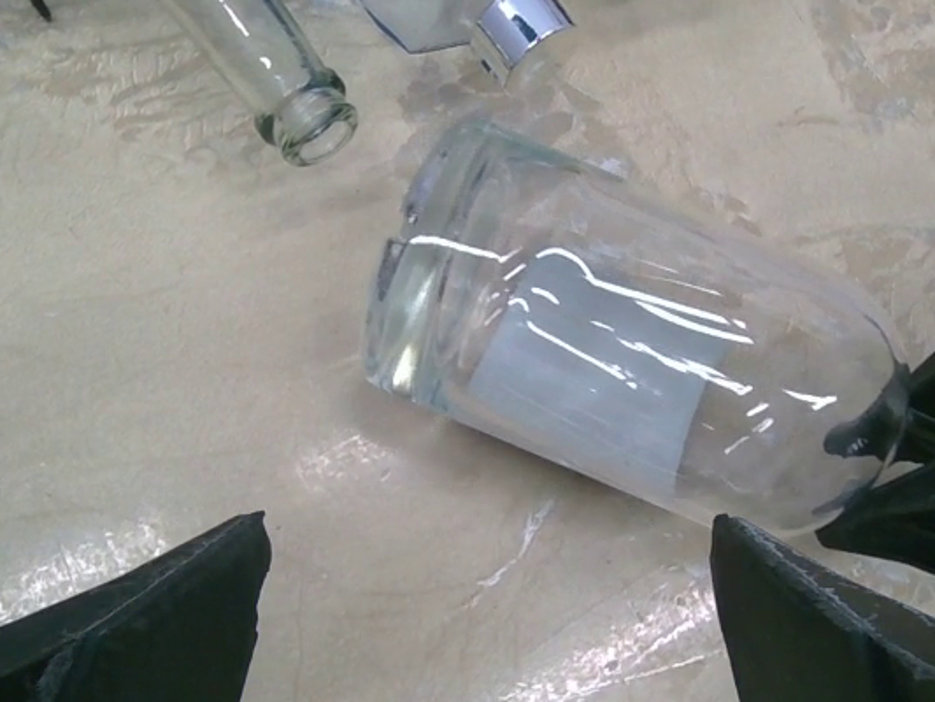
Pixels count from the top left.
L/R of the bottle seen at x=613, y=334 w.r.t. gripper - right
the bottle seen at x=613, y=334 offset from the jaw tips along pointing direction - 87 millimeters
